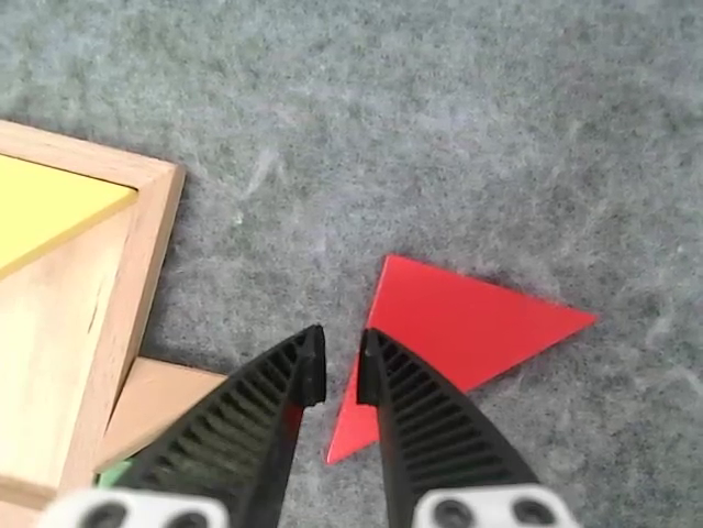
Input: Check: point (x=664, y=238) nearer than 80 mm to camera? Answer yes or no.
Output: No
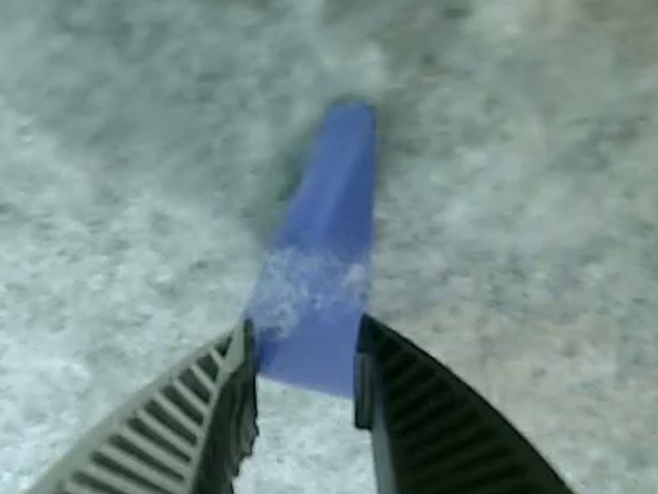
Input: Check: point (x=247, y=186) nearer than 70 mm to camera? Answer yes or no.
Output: No
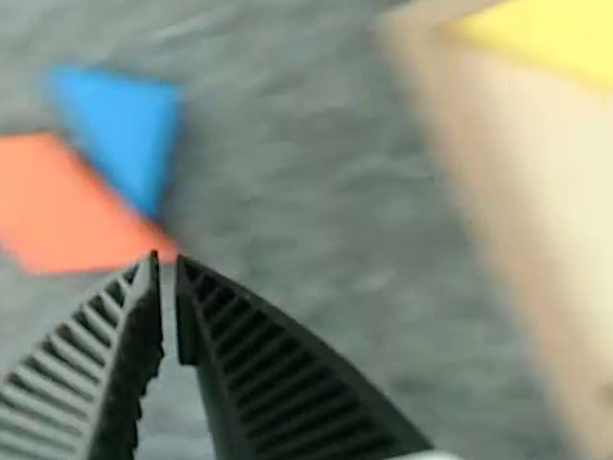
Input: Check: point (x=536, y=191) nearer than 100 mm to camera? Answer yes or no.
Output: No
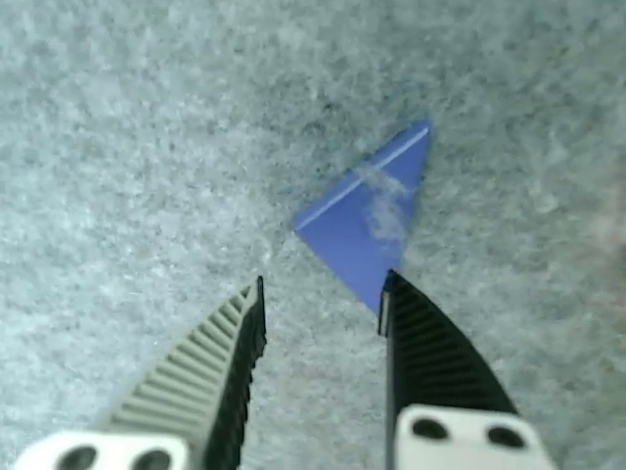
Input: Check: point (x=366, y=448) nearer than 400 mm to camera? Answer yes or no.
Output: Yes
